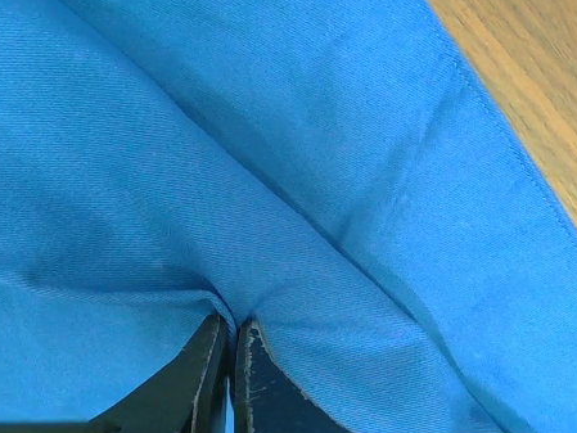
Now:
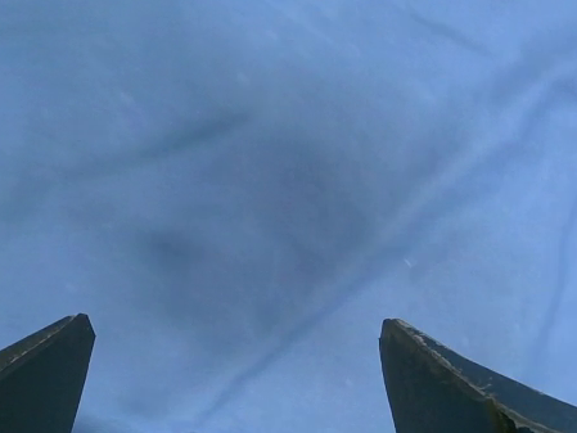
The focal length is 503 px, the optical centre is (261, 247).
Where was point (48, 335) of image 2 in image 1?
on the gripper
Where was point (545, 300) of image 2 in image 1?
out of view
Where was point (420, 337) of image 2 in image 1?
on the gripper
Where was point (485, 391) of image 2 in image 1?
on the gripper
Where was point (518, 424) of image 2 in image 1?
on the gripper
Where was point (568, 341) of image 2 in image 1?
out of view
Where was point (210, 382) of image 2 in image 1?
out of view
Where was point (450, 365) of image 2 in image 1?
on the gripper
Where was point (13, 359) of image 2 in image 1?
on the gripper
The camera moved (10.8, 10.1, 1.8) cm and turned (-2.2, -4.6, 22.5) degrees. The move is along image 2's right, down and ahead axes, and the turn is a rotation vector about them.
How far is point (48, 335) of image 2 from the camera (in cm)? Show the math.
In image 1: it moves with the camera, so can't triangulate
Depth: about 12.2 cm
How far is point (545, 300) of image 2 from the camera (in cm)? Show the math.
In image 1: out of view, so can't triangulate
Depth: about 19.4 cm
